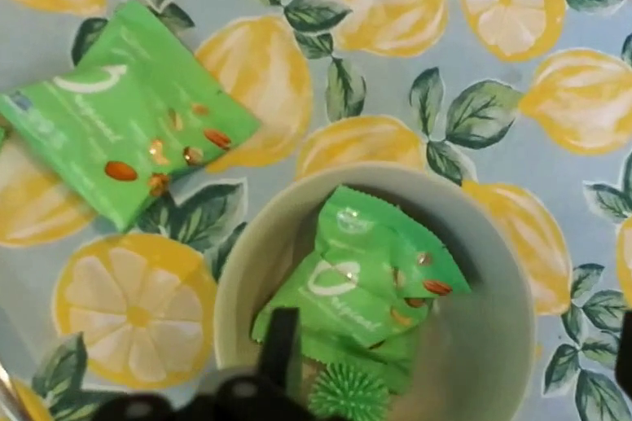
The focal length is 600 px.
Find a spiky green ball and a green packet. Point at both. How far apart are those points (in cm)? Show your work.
Spiky green ball: at (350, 392), depth: about 28.1 cm
Green packet: at (129, 120), depth: about 28.3 cm
Offset across the image: about 16.6 cm
Depth offset = 28.3 - 28.1 = 0.2 cm
Straight-line distance = sqrt(offset across the image^2 + depth offset^2) = sqrt(16.6^2 + 0.2^2) = 16.6 cm
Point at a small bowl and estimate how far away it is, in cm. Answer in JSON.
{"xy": [451, 414], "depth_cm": 29.6}
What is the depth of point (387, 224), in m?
0.288
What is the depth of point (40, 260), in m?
0.283
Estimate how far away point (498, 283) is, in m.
0.289
